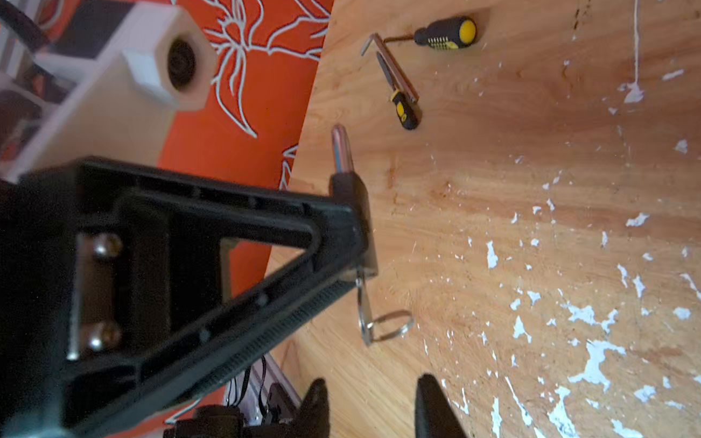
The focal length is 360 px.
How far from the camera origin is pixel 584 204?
22.9 centimetres

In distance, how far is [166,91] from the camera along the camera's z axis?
0.143 metres

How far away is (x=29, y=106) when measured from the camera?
0.444 feet

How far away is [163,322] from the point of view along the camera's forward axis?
0.348ft

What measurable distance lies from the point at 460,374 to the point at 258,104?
0.592 m

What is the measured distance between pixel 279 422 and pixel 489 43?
0.478 metres

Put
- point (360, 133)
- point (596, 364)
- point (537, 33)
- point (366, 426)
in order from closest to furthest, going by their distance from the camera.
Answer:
point (596, 364), point (537, 33), point (366, 426), point (360, 133)

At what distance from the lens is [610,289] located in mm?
209

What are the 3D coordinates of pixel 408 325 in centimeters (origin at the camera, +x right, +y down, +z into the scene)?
(5.6, 9.3, 34.8)

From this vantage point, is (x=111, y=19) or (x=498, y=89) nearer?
(x=111, y=19)

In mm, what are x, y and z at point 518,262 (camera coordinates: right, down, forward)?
(125, 30, 263)

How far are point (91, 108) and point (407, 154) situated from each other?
12.39 inches

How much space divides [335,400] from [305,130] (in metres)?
0.432

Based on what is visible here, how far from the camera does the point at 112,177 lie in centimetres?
10.3

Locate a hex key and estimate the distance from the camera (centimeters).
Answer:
(393, 65), 46.0 centimeters

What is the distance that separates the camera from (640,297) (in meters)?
0.196

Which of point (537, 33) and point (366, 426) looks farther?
point (366, 426)

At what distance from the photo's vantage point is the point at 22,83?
140 mm
